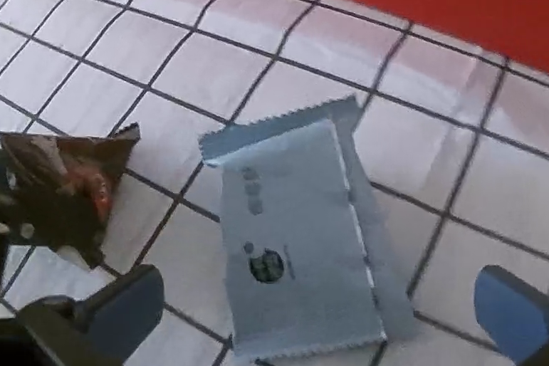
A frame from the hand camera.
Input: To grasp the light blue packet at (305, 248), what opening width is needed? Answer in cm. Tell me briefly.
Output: The span of the light blue packet at (305, 248) from edge to edge is 5.4 centimetres.
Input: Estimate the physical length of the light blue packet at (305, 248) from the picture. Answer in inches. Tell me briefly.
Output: A ruler laid along the light blue packet at (305, 248) would read about 3.3 inches.
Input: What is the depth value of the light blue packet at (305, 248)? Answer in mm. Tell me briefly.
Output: The light blue packet at (305, 248) is at a depth of 172 millimetres.
